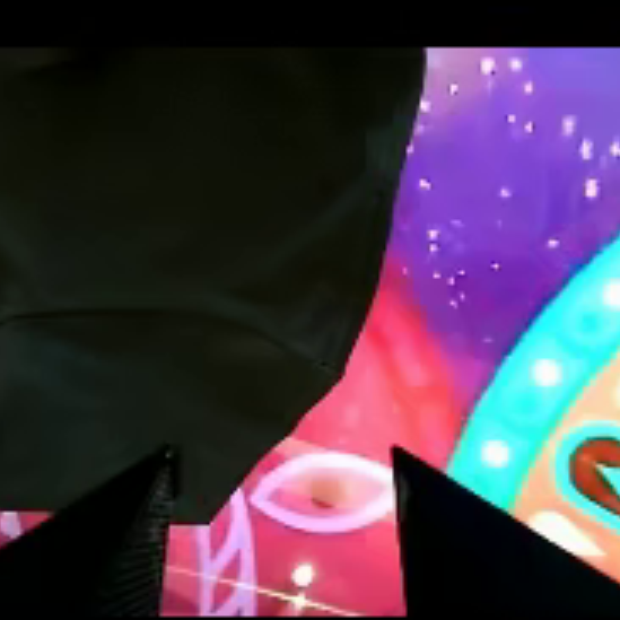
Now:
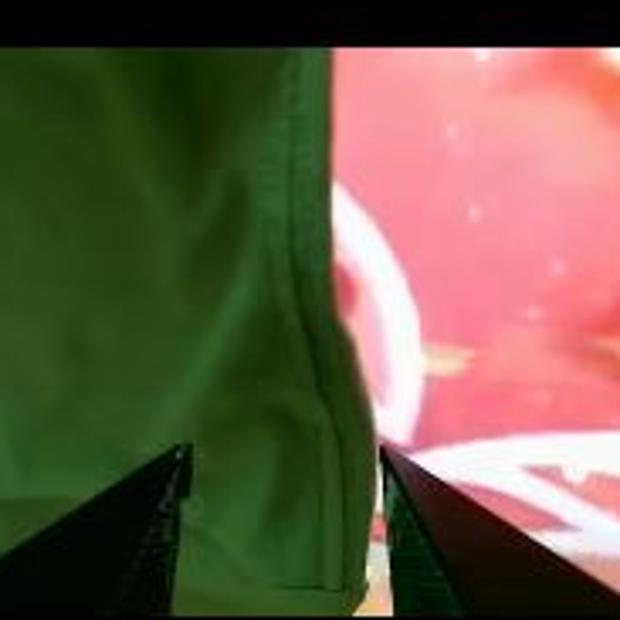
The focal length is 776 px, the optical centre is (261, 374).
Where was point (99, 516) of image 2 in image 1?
on the gripper
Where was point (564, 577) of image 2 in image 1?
on the gripper
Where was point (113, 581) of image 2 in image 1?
on the gripper
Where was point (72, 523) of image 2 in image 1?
on the gripper
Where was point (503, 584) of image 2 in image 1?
on the gripper
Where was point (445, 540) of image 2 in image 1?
on the gripper
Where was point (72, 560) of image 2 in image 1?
on the gripper
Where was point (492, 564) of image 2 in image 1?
on the gripper
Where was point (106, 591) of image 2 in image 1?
on the gripper
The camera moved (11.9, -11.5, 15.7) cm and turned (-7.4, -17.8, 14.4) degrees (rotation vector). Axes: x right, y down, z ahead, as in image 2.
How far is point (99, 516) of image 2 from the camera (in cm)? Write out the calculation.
Match in image 1: it moves with the camera, so can't triangulate
Depth by eye: about 15.8 cm
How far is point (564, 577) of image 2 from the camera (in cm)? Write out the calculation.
Match in image 1: it moves with the camera, so can't triangulate
Depth by eye: about 13.6 cm
